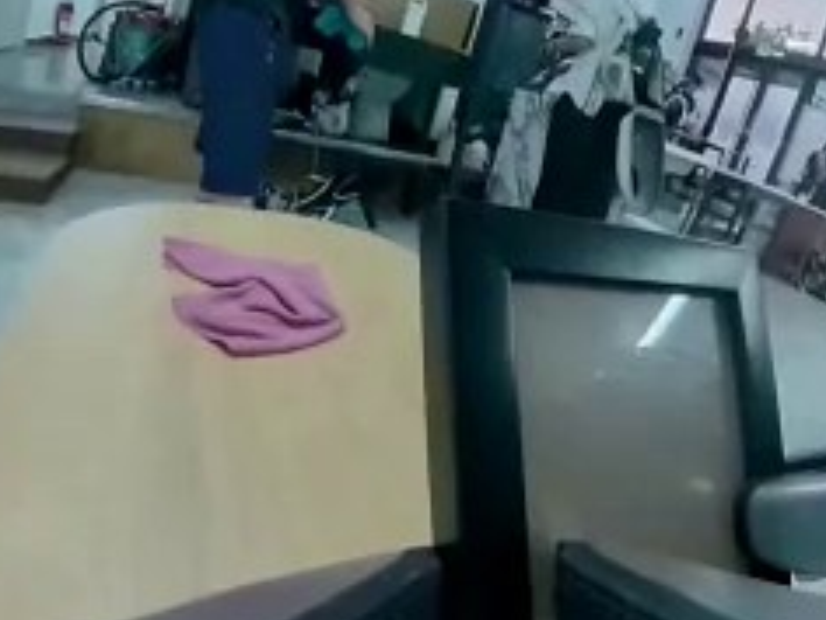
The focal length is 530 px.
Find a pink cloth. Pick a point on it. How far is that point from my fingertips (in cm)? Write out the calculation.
Where the fingertips would meet: pixel (526, 538), depth ≈ 11.0 cm
Pink cloth: pixel (253, 306), depth ≈ 46.6 cm
Ahead = object depth − fingertip depth = 46.6 − 11.0 = 35.6 cm
Right of the fingertips ≈ -22.8 cm
Down from the fingertips ≈ -4.3 cm
Total distance = √(ahead² + right² + down²) = √(35.6² + (-22.8)² + (-4.3)²) = 42.5 cm
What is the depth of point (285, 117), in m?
2.04
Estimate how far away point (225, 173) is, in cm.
138.7
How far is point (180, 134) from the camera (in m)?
2.06
